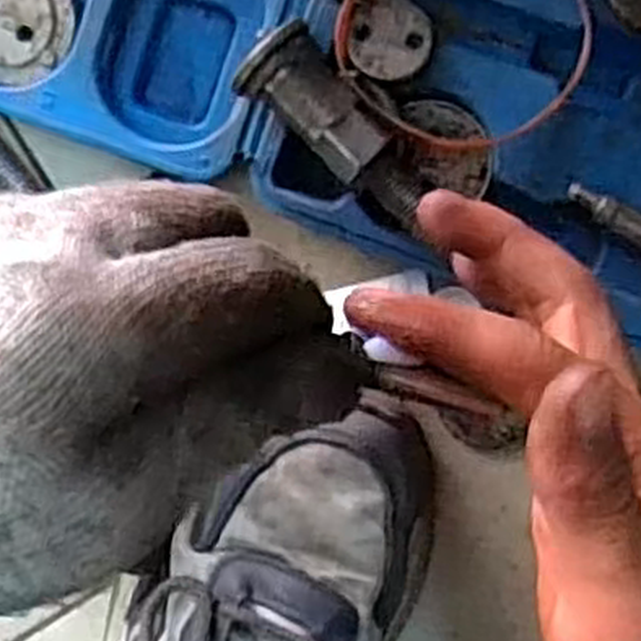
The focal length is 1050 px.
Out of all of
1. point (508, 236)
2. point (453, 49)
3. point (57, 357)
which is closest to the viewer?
point (57, 357)

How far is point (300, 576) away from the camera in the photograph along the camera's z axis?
379 mm

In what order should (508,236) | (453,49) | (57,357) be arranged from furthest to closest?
(453,49) > (508,236) > (57,357)

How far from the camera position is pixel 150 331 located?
0.209 metres

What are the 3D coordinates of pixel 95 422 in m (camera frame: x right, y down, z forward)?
(-0.044, 0.020, 0.211)

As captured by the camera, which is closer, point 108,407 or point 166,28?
point 108,407

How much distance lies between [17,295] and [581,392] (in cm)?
11.1

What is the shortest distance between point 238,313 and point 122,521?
4.9 cm

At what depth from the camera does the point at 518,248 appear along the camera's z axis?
0.278m

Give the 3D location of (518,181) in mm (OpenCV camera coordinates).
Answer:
(70, -49, 368)

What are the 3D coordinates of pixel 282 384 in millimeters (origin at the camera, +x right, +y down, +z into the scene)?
(-8, 14, 231)

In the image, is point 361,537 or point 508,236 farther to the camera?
point 361,537

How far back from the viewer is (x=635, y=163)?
0.367 m

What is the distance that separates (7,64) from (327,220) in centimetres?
13.9

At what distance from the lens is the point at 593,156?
367mm

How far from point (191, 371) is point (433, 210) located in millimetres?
91

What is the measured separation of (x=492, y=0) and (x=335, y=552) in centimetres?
20.7

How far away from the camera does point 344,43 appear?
0.371 meters

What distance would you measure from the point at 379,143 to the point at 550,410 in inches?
6.74

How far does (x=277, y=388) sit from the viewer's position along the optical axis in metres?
0.231

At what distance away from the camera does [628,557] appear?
0.704 ft

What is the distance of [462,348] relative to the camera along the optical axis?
0.774 feet

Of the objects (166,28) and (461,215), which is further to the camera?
(166,28)
